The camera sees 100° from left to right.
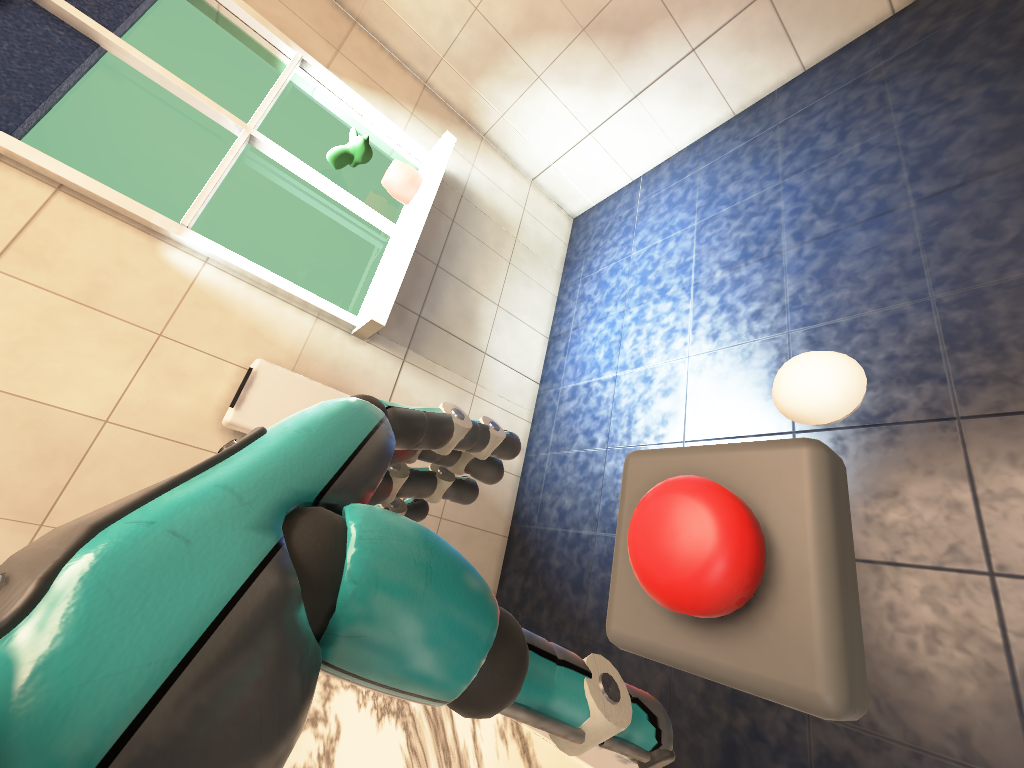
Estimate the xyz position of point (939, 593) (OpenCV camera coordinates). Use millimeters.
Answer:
(794, 389, 796)

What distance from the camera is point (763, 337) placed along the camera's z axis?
1.270 meters

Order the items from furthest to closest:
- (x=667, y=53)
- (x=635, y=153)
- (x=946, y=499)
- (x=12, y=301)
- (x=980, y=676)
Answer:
(x=635, y=153) > (x=667, y=53) > (x=12, y=301) > (x=946, y=499) > (x=980, y=676)

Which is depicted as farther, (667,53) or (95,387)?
(667,53)

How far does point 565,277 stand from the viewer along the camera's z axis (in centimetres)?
224.7

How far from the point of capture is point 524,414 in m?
1.933

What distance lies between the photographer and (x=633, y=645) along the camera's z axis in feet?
0.771

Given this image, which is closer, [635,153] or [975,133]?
[975,133]

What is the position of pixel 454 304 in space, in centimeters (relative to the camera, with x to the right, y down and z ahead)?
(-24.1, -33.3, 179.7)

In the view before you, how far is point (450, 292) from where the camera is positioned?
1.795 meters

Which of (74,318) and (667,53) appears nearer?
(74,318)

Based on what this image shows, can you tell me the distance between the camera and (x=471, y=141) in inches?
80.16

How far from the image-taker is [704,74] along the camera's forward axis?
165.4cm

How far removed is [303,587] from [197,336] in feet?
4.765

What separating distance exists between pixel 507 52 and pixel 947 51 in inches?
55.41

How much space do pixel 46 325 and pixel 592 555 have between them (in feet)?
5.218

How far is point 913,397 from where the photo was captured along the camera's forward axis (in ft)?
3.098

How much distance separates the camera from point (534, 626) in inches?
57.81

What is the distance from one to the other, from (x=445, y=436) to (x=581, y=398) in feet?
5.531

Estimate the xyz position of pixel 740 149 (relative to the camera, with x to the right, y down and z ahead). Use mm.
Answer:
(886, -909, 1662)

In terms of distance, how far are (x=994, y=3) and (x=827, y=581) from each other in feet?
6.200

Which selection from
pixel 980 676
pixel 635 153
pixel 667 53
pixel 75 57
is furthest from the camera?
pixel 635 153

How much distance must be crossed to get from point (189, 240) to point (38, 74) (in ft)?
1.636
